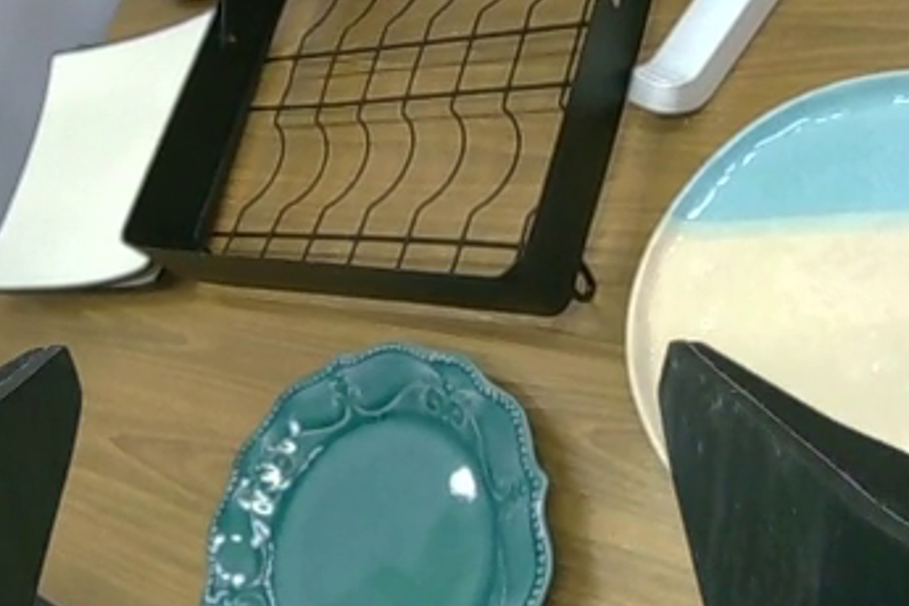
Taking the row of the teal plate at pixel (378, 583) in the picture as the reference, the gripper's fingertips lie above it.
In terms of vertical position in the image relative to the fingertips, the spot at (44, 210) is further up.
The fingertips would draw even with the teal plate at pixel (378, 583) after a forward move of 109 mm.
